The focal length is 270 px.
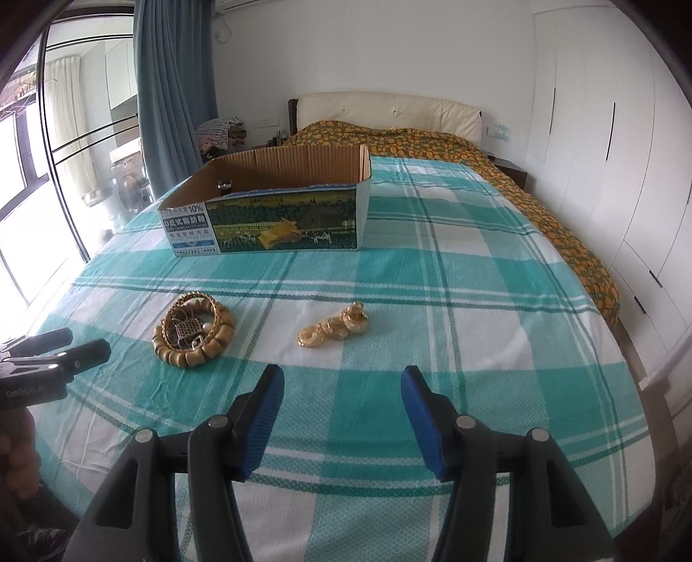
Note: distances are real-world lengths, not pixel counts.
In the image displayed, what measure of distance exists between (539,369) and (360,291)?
195mm

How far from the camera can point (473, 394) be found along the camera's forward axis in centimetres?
17.8

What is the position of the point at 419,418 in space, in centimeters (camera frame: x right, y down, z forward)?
(2.9, 4.5, 9.0)

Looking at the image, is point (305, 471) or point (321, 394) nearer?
point (305, 471)

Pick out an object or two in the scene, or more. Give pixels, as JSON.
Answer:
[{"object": "gold chain", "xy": [333, 331]}]

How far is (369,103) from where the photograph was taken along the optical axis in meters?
1.785

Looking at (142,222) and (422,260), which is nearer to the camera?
(422,260)

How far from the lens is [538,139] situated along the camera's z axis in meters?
1.686

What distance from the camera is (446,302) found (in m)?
0.253

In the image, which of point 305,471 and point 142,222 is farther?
point 142,222

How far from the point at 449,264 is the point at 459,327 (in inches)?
3.92

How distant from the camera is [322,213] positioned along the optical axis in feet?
0.951

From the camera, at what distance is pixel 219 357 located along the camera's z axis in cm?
21.3

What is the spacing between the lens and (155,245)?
0.374 meters

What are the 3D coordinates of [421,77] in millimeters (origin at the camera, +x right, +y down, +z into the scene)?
(716, -1961, 1657)

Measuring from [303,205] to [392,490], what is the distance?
0.280m

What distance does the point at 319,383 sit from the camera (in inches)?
7.71

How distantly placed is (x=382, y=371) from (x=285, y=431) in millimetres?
87
